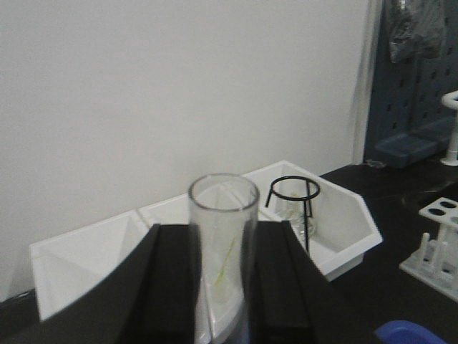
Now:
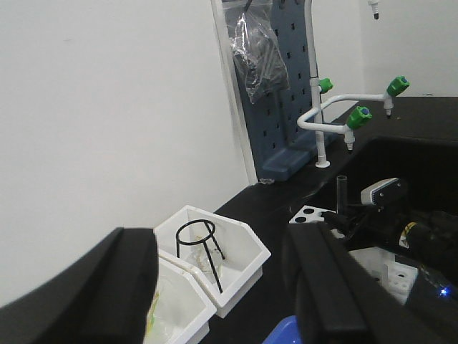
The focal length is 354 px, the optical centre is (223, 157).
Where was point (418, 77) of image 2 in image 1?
out of view
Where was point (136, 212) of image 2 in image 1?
[226, 151]
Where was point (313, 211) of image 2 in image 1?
[453, 206]
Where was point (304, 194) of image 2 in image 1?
[423, 189]
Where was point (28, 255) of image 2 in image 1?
[110, 158]
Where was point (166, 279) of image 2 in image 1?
hidden
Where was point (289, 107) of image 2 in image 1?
[426, 85]
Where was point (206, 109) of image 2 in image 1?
[333, 57]
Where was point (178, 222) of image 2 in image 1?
[270, 175]
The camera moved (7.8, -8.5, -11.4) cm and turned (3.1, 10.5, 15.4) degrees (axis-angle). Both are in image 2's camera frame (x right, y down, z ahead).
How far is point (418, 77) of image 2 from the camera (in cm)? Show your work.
In image 1: out of view, so can't triangulate
Depth by eye: about 146.4 cm
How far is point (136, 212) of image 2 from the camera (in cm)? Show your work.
In image 1: (226, 151)
Lens distortion: small
With the camera's turn undone = (226, 151) rotated by (-3.1, -10.5, -15.4) degrees = (162, 178)
Shift in y = 178 - 212 = -34 px
Pixels from centre = 178 - 157 = 21 px
Depth = (focal length * move down - pixels from centre * move ahead) / shift = (354 * (-8.5) - 21 * (-11.4)) / (-34) = (-3009 - (-239.4)) / (-34) = -2769.6 / (-34) = 81.5 cm
